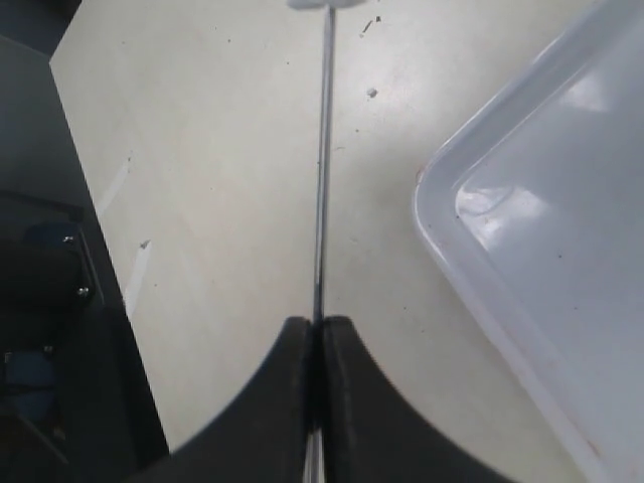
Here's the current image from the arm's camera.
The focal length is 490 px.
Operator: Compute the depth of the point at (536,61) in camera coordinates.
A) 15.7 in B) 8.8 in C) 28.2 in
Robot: B) 8.8 in
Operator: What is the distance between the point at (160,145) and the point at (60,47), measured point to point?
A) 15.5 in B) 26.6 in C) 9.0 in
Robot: A) 15.5 in
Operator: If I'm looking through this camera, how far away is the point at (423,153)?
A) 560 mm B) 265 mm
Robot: B) 265 mm
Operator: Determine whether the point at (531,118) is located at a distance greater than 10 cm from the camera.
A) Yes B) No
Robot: A) Yes
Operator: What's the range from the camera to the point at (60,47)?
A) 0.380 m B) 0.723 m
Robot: B) 0.723 m
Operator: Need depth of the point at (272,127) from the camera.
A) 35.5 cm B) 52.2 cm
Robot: A) 35.5 cm
